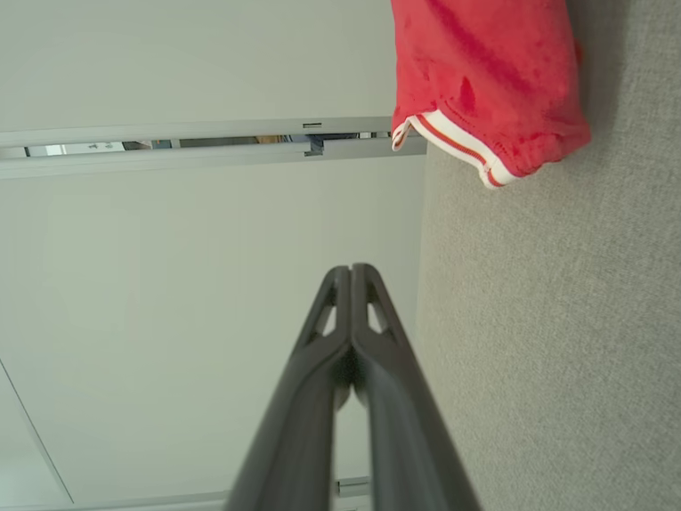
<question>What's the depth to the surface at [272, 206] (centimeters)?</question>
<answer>89.6 centimeters</answer>
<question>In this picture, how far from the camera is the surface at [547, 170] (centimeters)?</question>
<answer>23.9 centimeters</answer>
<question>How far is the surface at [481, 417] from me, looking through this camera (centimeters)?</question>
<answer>36.4 centimeters</answer>
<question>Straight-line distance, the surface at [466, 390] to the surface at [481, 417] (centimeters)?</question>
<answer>3.5 centimeters</answer>
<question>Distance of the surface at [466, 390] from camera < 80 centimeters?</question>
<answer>Yes</answer>
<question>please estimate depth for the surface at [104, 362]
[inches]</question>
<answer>41.3 inches</answer>
